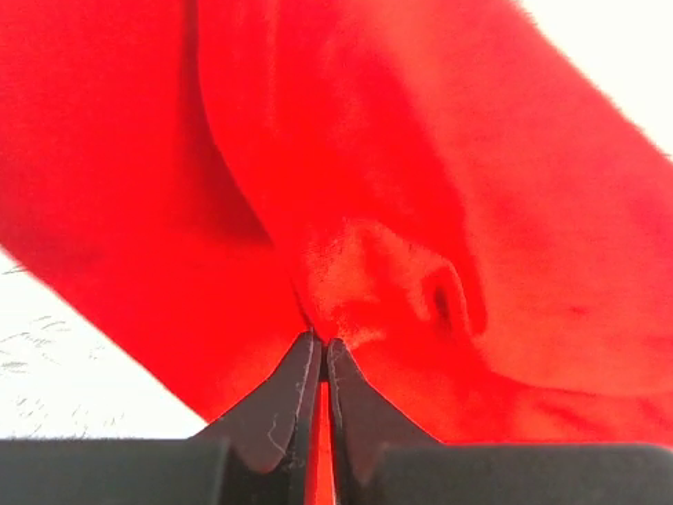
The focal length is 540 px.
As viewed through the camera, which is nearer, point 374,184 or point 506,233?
point 374,184

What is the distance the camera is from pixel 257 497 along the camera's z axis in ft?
0.142

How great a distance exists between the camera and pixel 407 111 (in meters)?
0.192

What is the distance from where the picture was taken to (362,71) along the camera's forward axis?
7.12 inches

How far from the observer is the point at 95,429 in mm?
185

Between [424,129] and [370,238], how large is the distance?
0.043 m

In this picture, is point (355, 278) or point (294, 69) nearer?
point (294, 69)

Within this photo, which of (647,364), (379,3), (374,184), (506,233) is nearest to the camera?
(379,3)

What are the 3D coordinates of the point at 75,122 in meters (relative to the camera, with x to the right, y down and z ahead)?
(-0.074, -0.037, 0.152)

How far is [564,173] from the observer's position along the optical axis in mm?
234

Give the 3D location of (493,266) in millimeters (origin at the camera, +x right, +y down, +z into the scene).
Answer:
(67, 6, 232)

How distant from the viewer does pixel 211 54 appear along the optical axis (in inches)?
6.28

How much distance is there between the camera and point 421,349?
0.763 ft

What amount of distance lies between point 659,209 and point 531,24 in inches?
4.65

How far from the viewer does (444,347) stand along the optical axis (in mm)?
237

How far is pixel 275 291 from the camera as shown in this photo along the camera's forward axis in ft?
0.643

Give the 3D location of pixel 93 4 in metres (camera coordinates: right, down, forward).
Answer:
(-0.065, -0.066, 0.145)

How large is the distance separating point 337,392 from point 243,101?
104mm

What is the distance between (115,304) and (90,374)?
2.7cm

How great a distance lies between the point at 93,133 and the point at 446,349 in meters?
0.164

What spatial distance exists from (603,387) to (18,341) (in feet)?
0.908

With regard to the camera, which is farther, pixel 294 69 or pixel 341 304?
pixel 341 304

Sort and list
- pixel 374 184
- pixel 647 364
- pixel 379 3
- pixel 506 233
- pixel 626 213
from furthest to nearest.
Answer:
pixel 647 364, pixel 626 213, pixel 506 233, pixel 374 184, pixel 379 3
